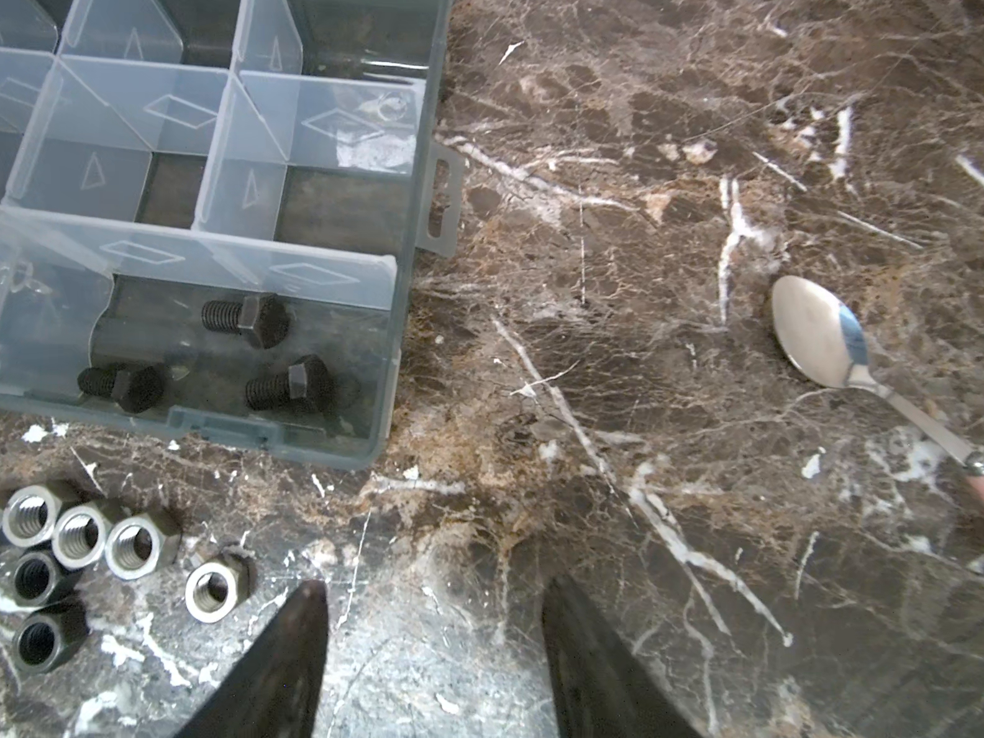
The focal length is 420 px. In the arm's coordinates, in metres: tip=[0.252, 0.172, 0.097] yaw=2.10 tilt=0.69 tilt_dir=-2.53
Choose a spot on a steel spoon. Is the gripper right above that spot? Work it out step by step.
Steel spoon: at (821, 335)
Where the gripper would land: (446, 534)
Gap right in the picture ≈ 0.164 m
Gap up in the picture ≈ 0.079 m
Picture right, in the arm's axes = (cos(yaw), sin(yaw)) = (cos(2.10), sin(2.10)) = (-0.505, 0.863)
Picture up, in the arm's axes = (-sin(yaw), cos(yaw)) = (-0.863, -0.505)
Move = gap right · picture right + gap up · picture up = 0.164 · (-0.505, 0.863) + 0.079 · (-0.863, -0.505) = (-0.151, 0.102) m
New position = tip + move = (0.252, 0.172) + (-0.151, 0.102) = (0.101, 0.274) m
Distance to move = √((-0.151)² + 0.102²) = 0.182 m
Lined up (within 0.02 m)? 0.182 ≥ 0.02, so no
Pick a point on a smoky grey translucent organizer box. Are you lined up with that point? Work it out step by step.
Smoky grey translucent organizer box: at (132, 422)
Where the gripper would land: (446, 534)
Gap right in the picture ≈ -0.106 m
Gap up in the picture ≈ 0.041 m
Picture right, in the arm's axes = (cos(yaw), sin(yaw)) = (cos(2.10), sin(2.10)) = (-0.505, 0.863)
Picture up, in the arm's axes = (-sin(yaw), cos(yaw)) = (-0.863, -0.505)
Move = gap right · picture right + gap up · picture up = -0.106 · (-0.505, 0.863) + 0.041 · (-0.863, -0.505) = (0.018, -0.112) m
New position = tip + move = (0.252, 0.172) + (0.018, -0.112) = (0.270, 0.060) m
Distance to move = √(0.018² + (-0.112)²) = 0.113 m
Lined up (within 0.02 m)? 0.113 ≥ 0.02, so no
